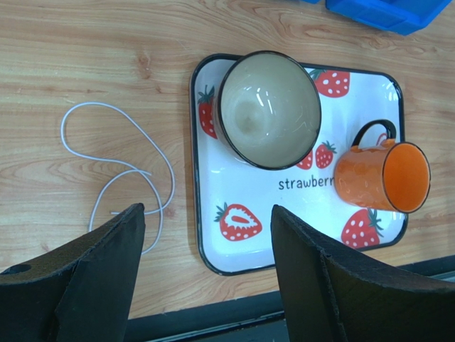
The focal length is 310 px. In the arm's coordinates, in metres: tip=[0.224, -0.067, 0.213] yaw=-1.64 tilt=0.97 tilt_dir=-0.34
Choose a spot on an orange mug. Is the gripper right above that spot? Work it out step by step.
Orange mug: at (382, 172)
Going straight down, the gripper lands at: (139, 197)
Offset right in the picture ≈ 0.271 m
Offset up in the picture ≈ 0.033 m
Picture right, in the arm's axes = (cos(yaw), sin(yaw)) = (cos(-1.64), sin(-1.64)) = (-0.069, -0.998)
Picture up, in the arm's axes = (-sin(yaw), cos(yaw)) = (0.998, -0.069)
Move = offset right × picture right + offset up × picture up = 0.271 × (-0.069, -0.998) + 0.033 × (0.998, -0.069) = (0.014, -0.273) m
Goal = tip + move = (0.224, -0.067) + (0.014, -0.273) = (0.238, -0.340) m
Length of the move = √(0.014² + (-0.273)²) = 0.273 m
Lined up (within 0.02 m)? 0.273 ≥ 0.02, so no
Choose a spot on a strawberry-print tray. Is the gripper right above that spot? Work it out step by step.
Strawberry-print tray: at (239, 189)
Going straight down, the gripper lands at: (139, 197)
Offset right in the picture ≈ 0.123 m
Offset up in the picture ≈ 0.012 m
Picture right, in the arm's axes = (cos(yaw), sin(yaw)) = (cos(-1.64), sin(-1.64)) = (-0.069, -0.998)
Picture up, in the arm's axes = (-sin(yaw), cos(yaw)) = (0.998, -0.069)
Move = offset right × picture right + offset up × picture up = 0.123 × (-0.069, -0.998) + 0.012 × (0.998, -0.069) = (0.003, -0.124) m
Goal = tip + move = (0.224, -0.067) + (0.003, -0.124) = (0.227, -0.191) m
Length of the move = √(0.003² + (-0.124)²) = 0.124 m
Lined up (within 0.02 m)? 0.124 ≥ 0.02, so no
